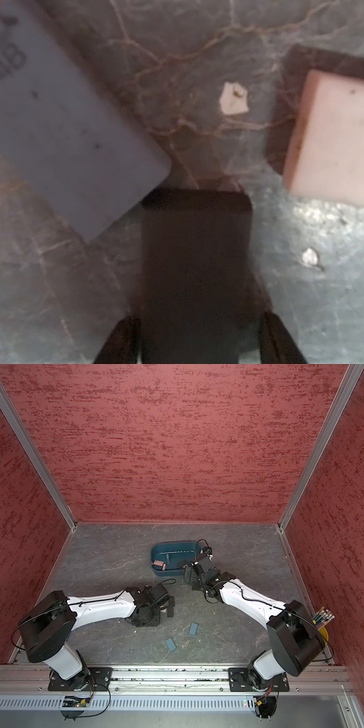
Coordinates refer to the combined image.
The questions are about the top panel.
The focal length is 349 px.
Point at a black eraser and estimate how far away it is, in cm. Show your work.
Location: (195, 257)
Edges: (142, 281), (247, 285)
Size in the image = sqrt((247 - 142)^2 + (285 - 281)^2) = 105 px
Real size: about 2.4 cm
Depth = focal length * real size / size in the image = 349 * 2.4 / 105 = 8.0 cm
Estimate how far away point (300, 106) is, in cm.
7.5
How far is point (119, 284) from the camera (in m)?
0.09
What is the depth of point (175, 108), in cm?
7.9
